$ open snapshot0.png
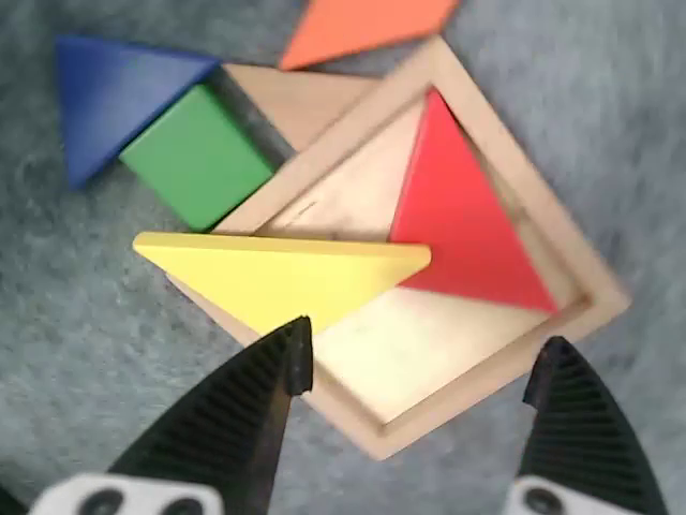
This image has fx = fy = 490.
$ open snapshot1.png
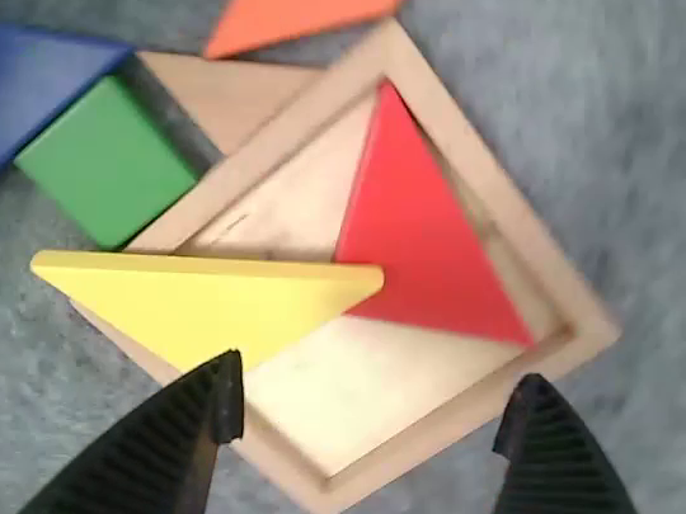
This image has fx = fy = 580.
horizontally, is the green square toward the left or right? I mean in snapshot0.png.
left
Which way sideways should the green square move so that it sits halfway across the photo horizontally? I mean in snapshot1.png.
right
